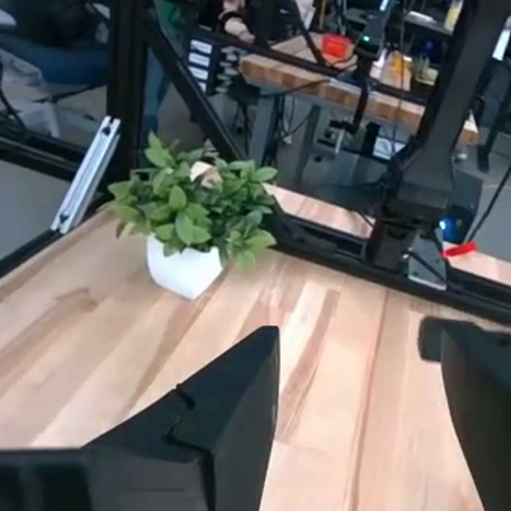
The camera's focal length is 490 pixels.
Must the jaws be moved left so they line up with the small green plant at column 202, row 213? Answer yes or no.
yes
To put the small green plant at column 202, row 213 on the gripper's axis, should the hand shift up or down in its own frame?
down
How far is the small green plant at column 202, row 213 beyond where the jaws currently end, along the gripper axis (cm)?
32.4 cm
